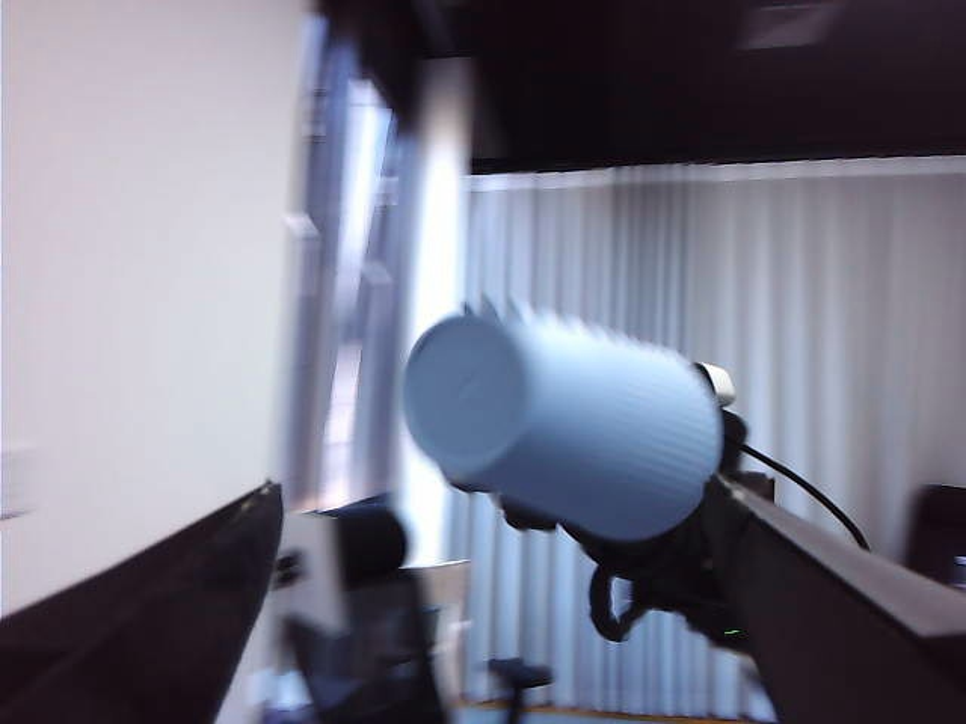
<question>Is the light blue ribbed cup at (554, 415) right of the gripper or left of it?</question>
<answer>Confirmed: right.</answer>
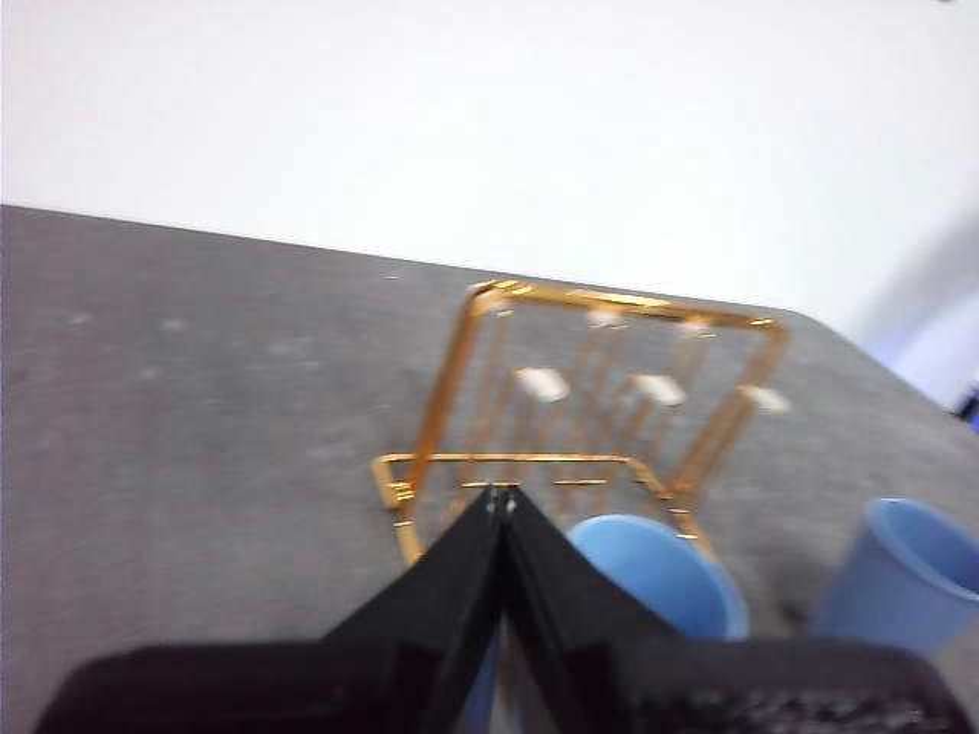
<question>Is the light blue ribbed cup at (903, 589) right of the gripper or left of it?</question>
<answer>Confirmed: right.</answer>
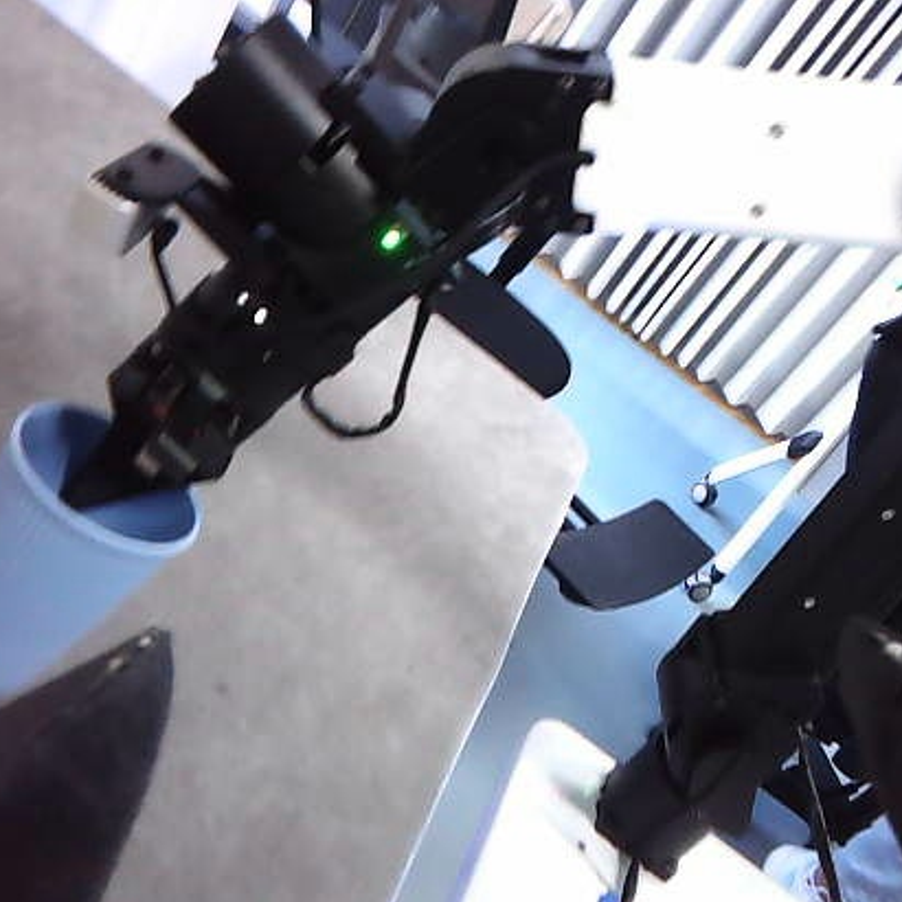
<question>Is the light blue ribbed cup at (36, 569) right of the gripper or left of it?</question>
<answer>Confirmed: left.</answer>
